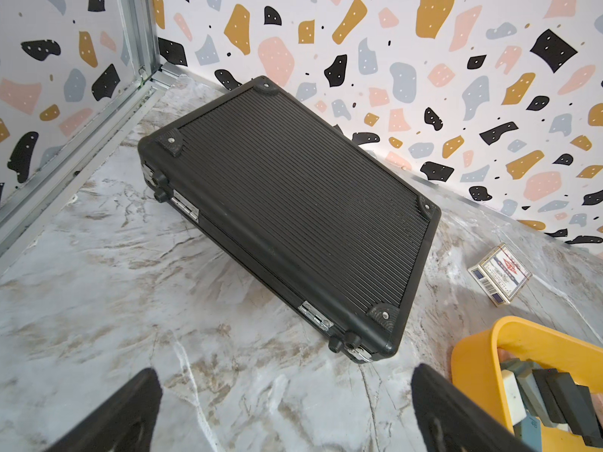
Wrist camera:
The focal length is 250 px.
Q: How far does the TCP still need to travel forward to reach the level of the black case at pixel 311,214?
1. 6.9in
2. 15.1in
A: 1
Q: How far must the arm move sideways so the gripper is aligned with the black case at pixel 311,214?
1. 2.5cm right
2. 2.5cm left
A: 1
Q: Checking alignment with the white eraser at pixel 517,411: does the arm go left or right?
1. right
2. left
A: 1
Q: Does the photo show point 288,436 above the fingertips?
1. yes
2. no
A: 2
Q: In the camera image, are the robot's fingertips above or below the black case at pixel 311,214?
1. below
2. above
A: 1
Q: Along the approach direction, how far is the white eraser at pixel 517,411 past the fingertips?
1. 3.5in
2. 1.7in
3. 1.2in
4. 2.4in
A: 1
